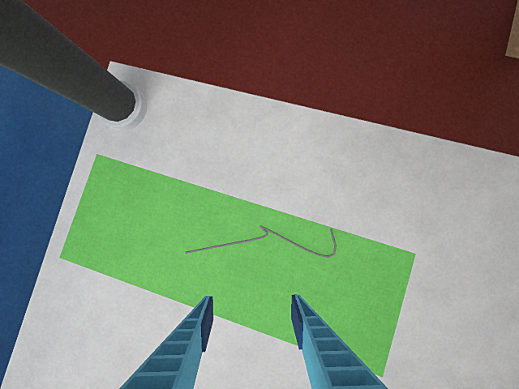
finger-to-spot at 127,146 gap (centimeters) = 39.9
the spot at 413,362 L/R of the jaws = right
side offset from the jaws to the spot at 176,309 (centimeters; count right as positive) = -13.5
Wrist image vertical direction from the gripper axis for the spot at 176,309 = down
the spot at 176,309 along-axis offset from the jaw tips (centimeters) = 21.9
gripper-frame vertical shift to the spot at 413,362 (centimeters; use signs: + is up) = -21.9
